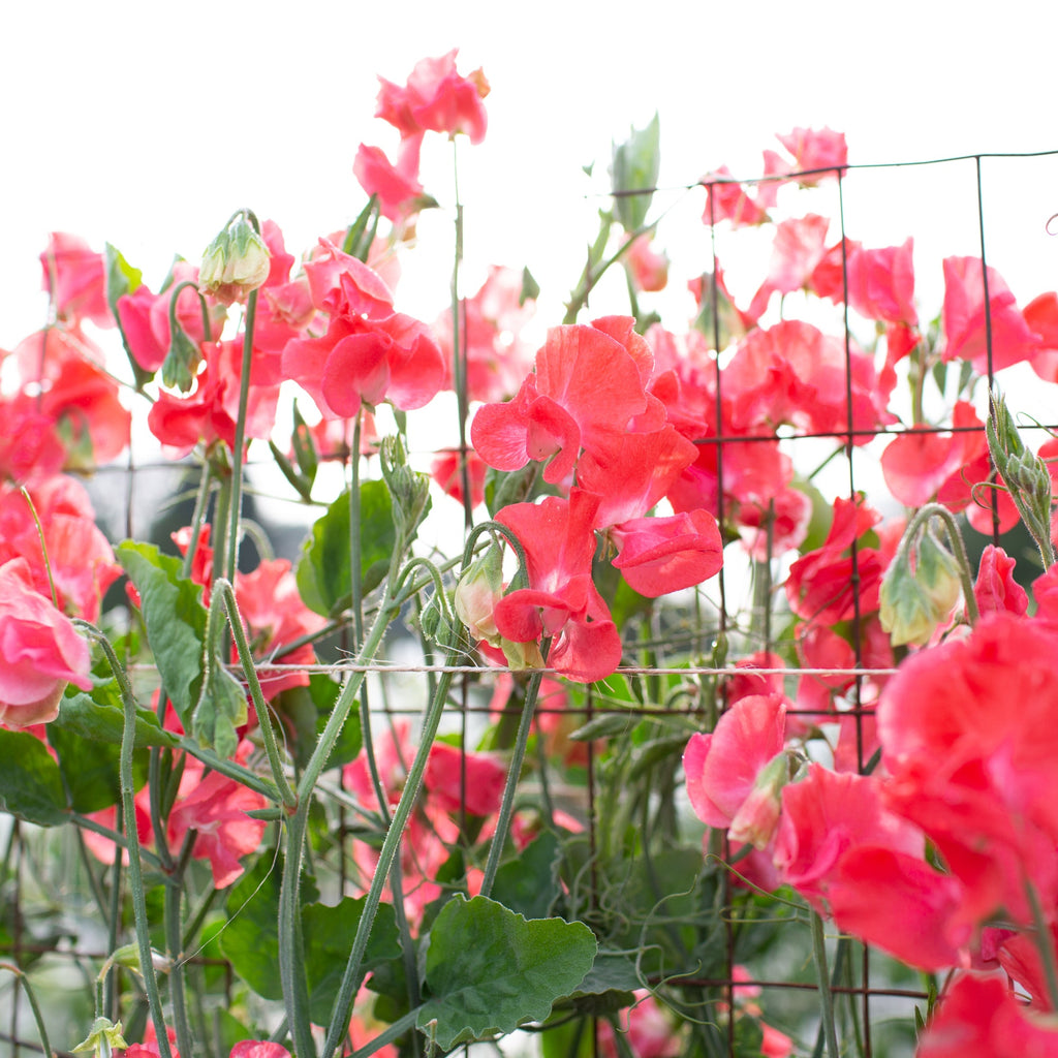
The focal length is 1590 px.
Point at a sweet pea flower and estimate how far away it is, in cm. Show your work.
Position in the image: (737, 764)
Endpoints: (716, 827), (757, 695)
Span in pixels = √((757 - 716)² + (827 - 695)²) = 138 px
Physical span ≈ 3.3 cm
Distance = focal length × physical span / span in pixels = 1590 × 3.3 / 138 = 38.0 cm
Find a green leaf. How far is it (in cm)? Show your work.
Position in the image: (169, 621)
Endpoints: (146, 545), (188, 729)
Span in pixels = √((188 - 146)² + (729 - 545)²) = 189 px
Physical span ≈ 5.3 cm
Distance = focal length × physical span / span in pixels = 1590 × 5.3 / 189 = 44.6 cm
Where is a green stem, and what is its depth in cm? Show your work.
Position in the image: (239, 431)
Endpoints: (229, 577), (255, 221)
Span in pixels = √((255 - 229)² + (577 - 221)²) = 357 px
Physical span ≈ 10.3 cm
Distance = focal length × physical span / span in pixels = 1590 × 10.3 / 357 = 45.9 cm
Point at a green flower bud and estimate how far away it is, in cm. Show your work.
Position in the image: (919, 590)
Endpoints: (898, 646), (936, 538)
Span in pixels = √((936 - 898)² + (646 - 538)²) = 114 px
Physical span ≈ 2.6 cm
Distance = focal length × physical span / span in pixels = 1590 × 2.6 / 114 = 36.3 cm
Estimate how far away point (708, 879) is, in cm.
55.0
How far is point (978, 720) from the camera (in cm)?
29.0
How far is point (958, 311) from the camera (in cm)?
50.2
